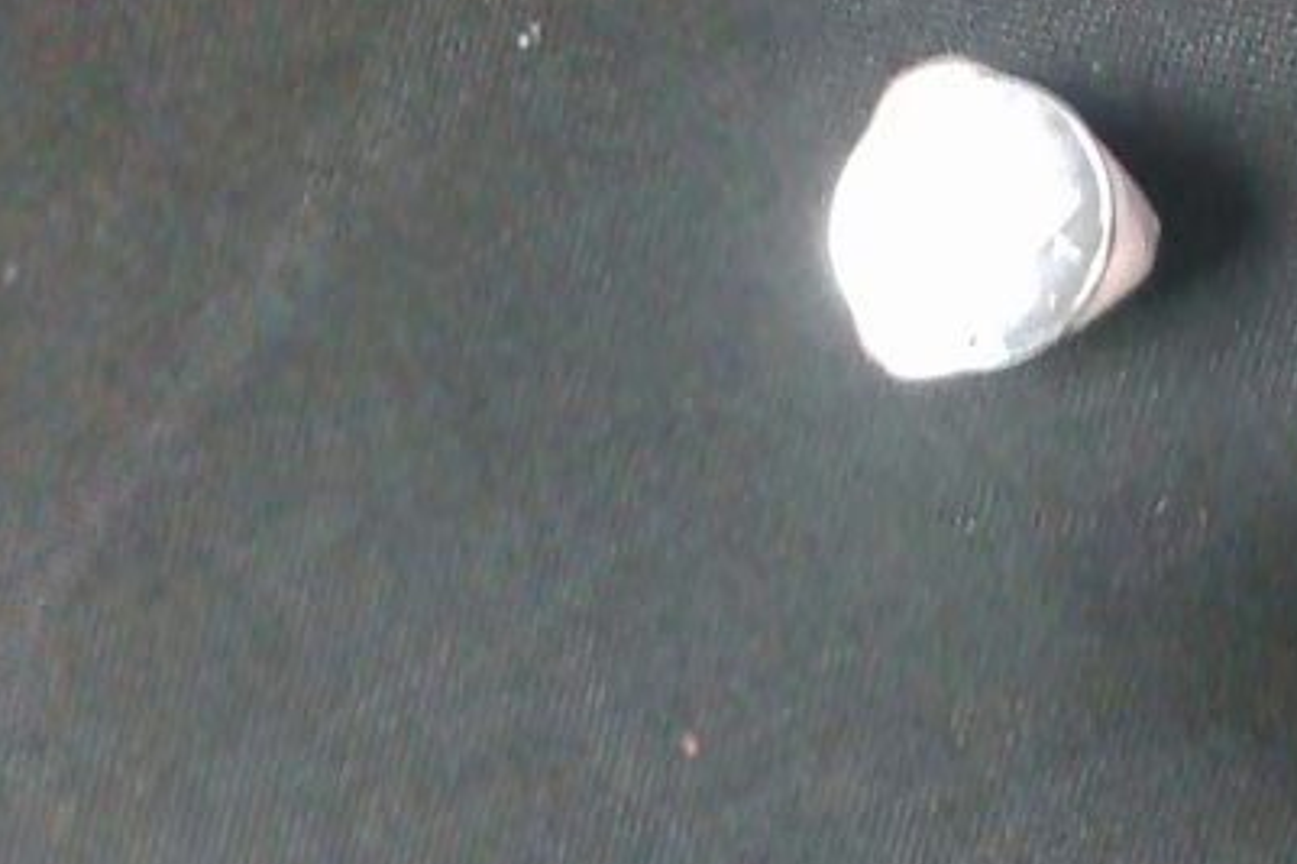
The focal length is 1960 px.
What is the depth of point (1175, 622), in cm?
31.7
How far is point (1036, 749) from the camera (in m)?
0.321
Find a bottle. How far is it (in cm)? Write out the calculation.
Pixel: (968, 221)
Opposite edges: (849, 320), (1085, 127)
Apparent size = √((1085 − 849)² + (320 − 127)²) = 305 px
Actual size ≈ 3.7 cm
Distance from the camera = focal length × actual size / apparent size = 1960 × 3.7 / 305 = 23.8 cm
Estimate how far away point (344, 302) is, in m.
0.323
